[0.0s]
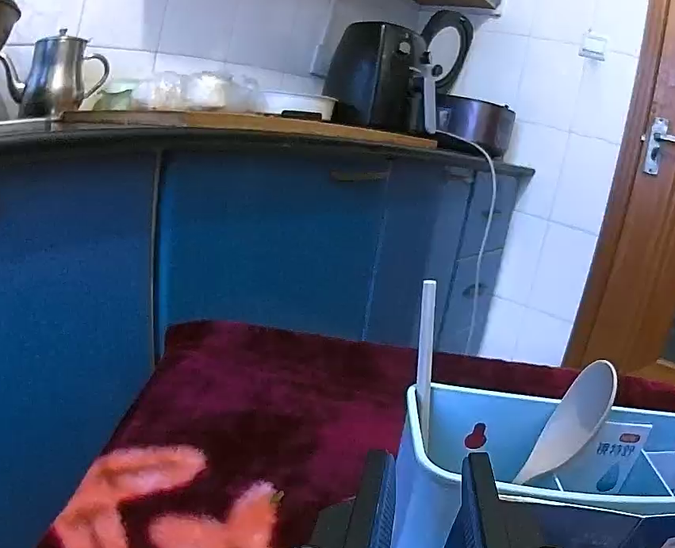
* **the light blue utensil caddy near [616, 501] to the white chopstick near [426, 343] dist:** 9.3 cm
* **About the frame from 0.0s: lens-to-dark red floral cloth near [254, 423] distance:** 34.1 cm
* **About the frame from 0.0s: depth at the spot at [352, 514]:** 8.9 cm
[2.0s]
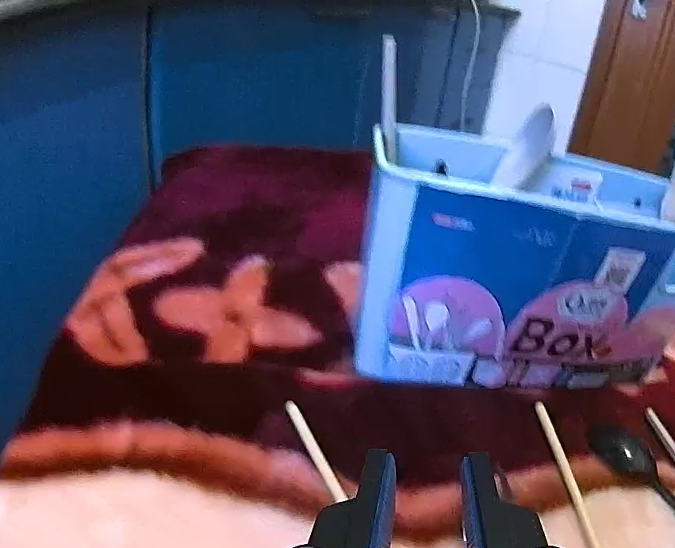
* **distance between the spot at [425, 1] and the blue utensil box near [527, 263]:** 94.8 cm
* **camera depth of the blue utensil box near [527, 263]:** 19.4 cm
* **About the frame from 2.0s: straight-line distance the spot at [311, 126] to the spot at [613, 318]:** 70.6 cm
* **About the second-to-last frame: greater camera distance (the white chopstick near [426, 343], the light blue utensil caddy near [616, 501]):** The white chopstick
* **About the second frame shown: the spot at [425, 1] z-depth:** 93.1 cm
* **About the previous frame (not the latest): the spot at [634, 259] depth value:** 126.2 cm
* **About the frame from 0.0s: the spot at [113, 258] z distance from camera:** 49.3 cm
